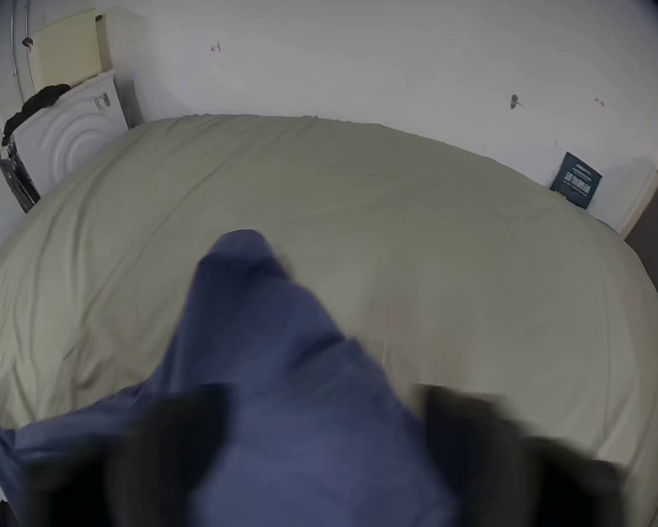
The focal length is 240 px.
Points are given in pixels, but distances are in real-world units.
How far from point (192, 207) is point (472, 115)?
2.407ft

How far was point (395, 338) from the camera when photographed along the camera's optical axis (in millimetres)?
204

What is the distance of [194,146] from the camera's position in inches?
19.70

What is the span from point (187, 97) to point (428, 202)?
3.509 feet

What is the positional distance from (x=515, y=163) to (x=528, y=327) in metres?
0.632

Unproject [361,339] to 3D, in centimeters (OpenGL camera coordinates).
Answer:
(2.8, -6.6, -20.3)

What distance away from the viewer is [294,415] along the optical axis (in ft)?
0.535

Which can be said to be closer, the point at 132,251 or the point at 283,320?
the point at 283,320

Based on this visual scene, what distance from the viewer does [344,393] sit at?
174mm

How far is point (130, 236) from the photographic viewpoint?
286 millimetres

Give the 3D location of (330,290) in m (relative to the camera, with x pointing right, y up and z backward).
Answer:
(0.002, -0.026, -0.237)

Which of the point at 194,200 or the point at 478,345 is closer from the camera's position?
the point at 478,345

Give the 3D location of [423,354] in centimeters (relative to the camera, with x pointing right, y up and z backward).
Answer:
(8.4, -7.9, -19.4)

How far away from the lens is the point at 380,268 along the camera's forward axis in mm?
258

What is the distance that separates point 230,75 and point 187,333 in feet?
3.035

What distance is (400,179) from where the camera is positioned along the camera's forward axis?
0.391 meters

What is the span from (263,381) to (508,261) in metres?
0.330

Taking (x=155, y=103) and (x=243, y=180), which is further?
(x=155, y=103)

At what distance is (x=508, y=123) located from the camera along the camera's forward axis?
19.75 inches

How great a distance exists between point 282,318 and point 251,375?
0.057 m

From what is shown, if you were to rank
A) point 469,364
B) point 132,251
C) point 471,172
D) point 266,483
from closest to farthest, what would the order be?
point 266,483
point 469,364
point 132,251
point 471,172

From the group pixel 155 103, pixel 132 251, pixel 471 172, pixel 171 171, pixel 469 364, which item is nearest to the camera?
pixel 469 364

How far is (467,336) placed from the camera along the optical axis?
8.06 inches
